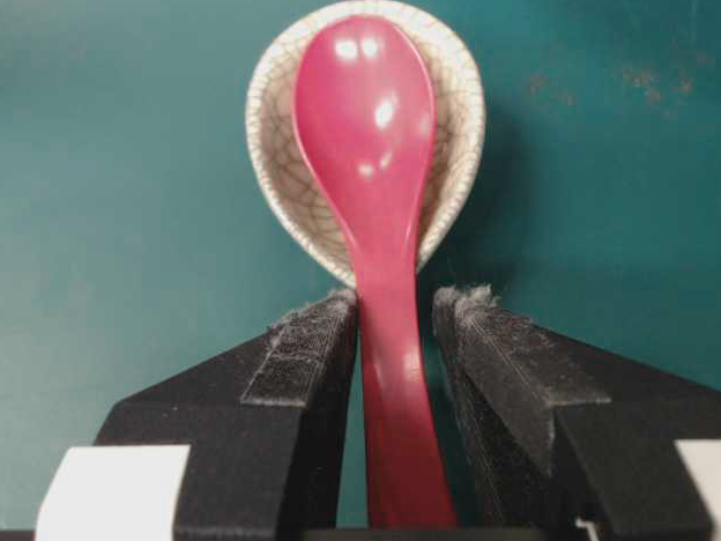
The estimated depth of the spoon at (371, 123) from the camera is 0.20m.
Measured point to point, the speckled dish at (455, 123) and the spoon at (371, 123) are 0.02m apart.
Looking through the camera, the spot at (461, 509) is about 0.18m away.
The speckled dish at (455, 123) appears at a camera distance of 0.20m.
